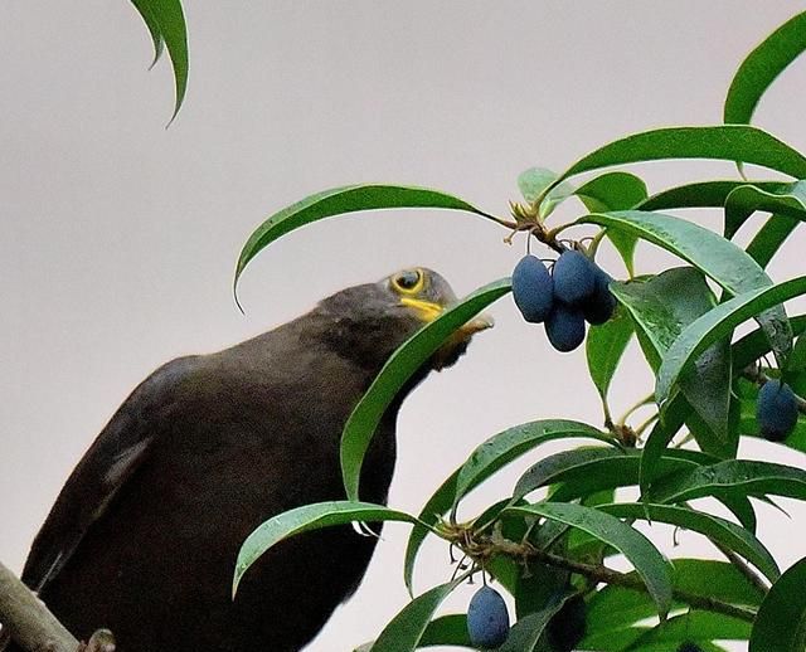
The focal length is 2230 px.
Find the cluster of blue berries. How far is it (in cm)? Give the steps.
Location: (563, 296)
Edges: (513, 275), (611, 316)
Size in pixels = √((611 - 513)² + (316 - 275)²) = 106 px
Actual size ≈ 2.8 cm
Distance from the camera = focal length · actual size / size in pixels = 2230 · 2.8 / 106 = 58.9 cm
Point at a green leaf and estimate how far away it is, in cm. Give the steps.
Location: (345, 207)
Edges: (244, 244), (489, 214)
Size in pixels = √((489 - 244)² + (244 - 214)²) = 247 px
Actual size ≈ 6.8 cm
Distance from the camera = focal length · actual size / size in pixels = 2230 · 6.8 / 247 = 61.4 cm
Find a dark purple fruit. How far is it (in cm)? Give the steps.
Location: (533, 288)
Edges: (528, 256), (538, 322)
Size in pixels = √((538 - 528)² + (322 - 256)²) = 67 px
Actual size ≈ 1.8 cm
Distance from the camera = focal length · actual size / size in pixels = 2230 · 1.8 / 67 = 59.9 cm
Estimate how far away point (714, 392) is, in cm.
56.0
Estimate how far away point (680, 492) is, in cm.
62.3
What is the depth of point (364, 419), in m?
0.64
